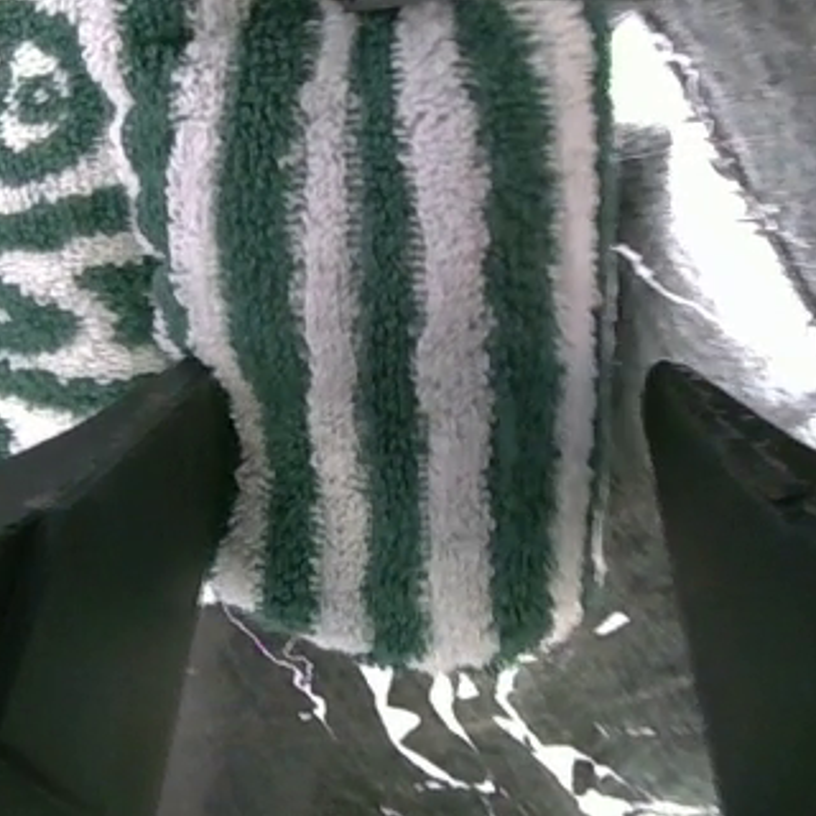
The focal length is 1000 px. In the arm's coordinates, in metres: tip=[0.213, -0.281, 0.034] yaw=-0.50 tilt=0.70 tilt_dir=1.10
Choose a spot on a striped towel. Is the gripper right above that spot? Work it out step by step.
Striped towel: pixel (16, 121)
Going straight down, the gripper lands at: (439, 393)
Gap right in the picture ≈ -0.068 m
Gap up in the picture ≈ 0.039 m
Picture right, in the arm's axes = (cos(yaw), sin(yaw)) = (cos(-0.50), sin(-0.50)) = (0.878, -0.479)
Picture up, in the arm's axes = (-sin(yaw), cos(yaw)) = (0.479, 0.878)
Move = gap right · picture right + gap up · picture up = -0.068 · (0.878, -0.479) + 0.039 · (0.479, 0.878) = (-0.041, 0.067) m
Goal = tip + move = (0.213, -0.281) + (-0.041, 0.067) = (0.172, -0.214) m
Distance to move = √((-0.041)² + 0.067²) = 0.079 m
Lined up (within 0.02 m)? 0.079 ≥ 0.02, so no
